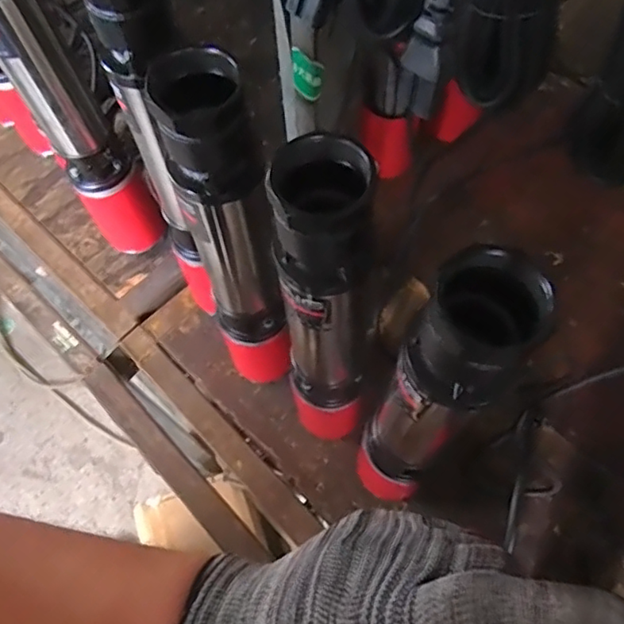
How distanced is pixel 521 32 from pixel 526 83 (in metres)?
0.042

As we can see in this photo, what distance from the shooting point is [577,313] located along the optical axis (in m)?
0.722

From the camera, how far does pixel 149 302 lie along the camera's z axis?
75.7cm

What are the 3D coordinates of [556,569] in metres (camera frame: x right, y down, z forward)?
(0.257, 0.272, 0.605)

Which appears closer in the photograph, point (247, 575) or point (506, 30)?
point (247, 575)

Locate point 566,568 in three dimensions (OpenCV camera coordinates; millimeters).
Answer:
(269, 271, 605)

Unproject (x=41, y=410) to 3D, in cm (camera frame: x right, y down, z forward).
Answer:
(-70.6, 25.8, 149.8)

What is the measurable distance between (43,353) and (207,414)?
3.364 ft

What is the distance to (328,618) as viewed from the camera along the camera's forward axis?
0.197 m

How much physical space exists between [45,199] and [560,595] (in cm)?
83.3

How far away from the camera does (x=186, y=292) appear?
2.465 feet

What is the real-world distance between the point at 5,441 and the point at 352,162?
148.7cm

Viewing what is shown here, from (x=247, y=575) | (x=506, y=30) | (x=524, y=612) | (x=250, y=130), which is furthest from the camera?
(x=506, y=30)

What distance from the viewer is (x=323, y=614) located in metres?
0.199

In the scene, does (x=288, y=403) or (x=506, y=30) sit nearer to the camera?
(x=506, y=30)

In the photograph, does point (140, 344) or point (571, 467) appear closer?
point (571, 467)

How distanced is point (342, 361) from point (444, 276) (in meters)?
0.249

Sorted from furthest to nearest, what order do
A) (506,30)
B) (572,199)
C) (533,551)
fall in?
1. (572,199)
2. (533,551)
3. (506,30)

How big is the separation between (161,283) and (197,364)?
126 mm

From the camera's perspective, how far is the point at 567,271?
2.466ft

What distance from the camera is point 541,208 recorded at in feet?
2.593

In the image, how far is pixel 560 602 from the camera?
170mm

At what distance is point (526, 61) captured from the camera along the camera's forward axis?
1.309 ft
